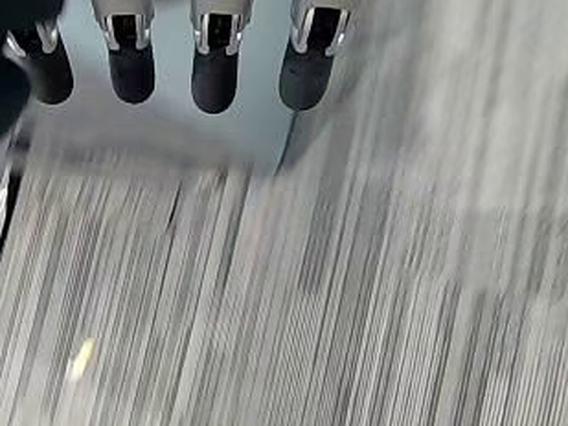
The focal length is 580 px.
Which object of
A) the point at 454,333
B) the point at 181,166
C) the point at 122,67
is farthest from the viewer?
the point at 181,166

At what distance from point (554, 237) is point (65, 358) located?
62.6 cm

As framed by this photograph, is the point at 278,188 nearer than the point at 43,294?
Yes

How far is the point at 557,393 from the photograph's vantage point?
554mm

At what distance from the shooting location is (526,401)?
0.562 m

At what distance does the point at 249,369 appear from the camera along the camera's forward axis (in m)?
0.679

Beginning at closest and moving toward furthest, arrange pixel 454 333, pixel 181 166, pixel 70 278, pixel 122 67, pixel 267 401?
pixel 122 67 → pixel 454 333 → pixel 267 401 → pixel 181 166 → pixel 70 278

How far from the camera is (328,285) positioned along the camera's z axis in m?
0.660

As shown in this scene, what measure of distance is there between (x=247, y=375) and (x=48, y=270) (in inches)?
14.81

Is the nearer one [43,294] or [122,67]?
[122,67]

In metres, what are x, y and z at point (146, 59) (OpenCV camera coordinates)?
(-0.039, -0.044, 0.164)

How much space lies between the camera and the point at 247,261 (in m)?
0.712

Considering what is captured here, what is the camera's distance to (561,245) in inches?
22.79

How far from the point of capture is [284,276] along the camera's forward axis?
68.6 centimetres

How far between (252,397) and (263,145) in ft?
0.958

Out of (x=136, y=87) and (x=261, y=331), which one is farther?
(x=261, y=331)

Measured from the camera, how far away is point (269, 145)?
69.4 centimetres

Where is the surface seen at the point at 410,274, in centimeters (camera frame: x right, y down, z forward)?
(12.5, 6.3, 62.6)

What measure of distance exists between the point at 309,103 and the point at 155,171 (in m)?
0.620

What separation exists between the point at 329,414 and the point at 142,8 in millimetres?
554

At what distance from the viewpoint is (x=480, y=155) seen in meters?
0.625

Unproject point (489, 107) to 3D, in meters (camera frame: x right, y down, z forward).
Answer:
(0.198, -0.104, 0.632)

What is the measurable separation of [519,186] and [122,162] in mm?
476
